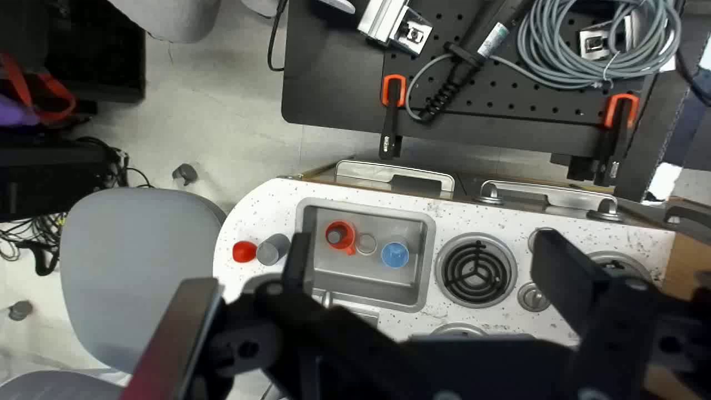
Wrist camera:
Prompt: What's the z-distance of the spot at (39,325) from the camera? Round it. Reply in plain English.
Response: The camera sees the spot at (39,325) at a depth of 1.91 metres.

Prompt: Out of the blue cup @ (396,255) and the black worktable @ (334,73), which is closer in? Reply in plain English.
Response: Looking at the blue cup @ (396,255) and the black worktable @ (334,73), what sits nearer the lens is the black worktable.

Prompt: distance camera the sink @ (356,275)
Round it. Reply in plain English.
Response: The photo places the sink @ (356,275) at a depth of 0.81 metres.

